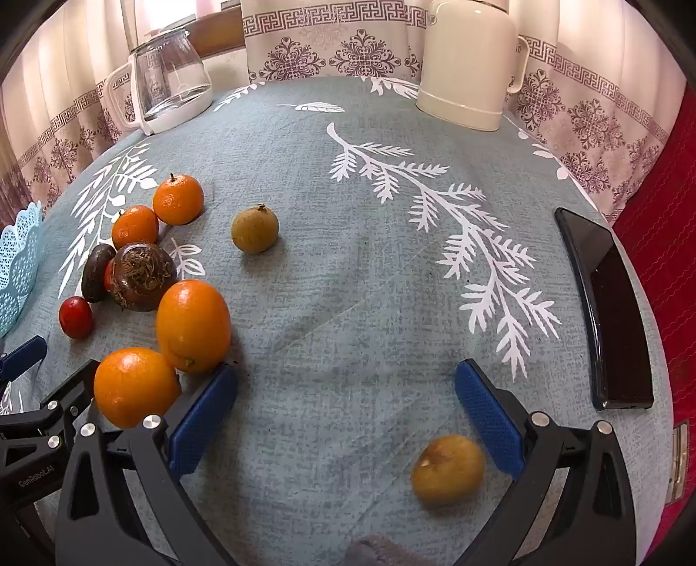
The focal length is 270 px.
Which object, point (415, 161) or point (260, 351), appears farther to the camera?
point (415, 161)

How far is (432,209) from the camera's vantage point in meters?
0.169

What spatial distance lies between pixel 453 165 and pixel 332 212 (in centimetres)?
12.4

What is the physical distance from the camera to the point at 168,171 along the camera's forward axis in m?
0.223

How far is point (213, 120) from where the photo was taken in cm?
29.9

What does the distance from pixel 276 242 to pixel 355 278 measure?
2.14 inches

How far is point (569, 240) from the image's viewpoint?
15.1 cm

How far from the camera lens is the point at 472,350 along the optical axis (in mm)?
114

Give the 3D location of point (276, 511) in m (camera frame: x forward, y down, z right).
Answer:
(0.073, 0.086, -0.026)

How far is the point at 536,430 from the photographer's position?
5.6cm

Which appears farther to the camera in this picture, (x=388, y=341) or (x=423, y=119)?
(x=423, y=119)

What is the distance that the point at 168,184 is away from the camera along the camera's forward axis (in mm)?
152

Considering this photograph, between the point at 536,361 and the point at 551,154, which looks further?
the point at 551,154

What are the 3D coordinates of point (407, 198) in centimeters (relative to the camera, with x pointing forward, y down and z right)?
(17.5, -6.1, 4.3)

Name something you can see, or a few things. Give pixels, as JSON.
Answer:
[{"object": "phone", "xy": [605, 314]}]

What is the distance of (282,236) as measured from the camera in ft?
0.517

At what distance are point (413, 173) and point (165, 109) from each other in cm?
44.7

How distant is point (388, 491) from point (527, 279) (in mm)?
139
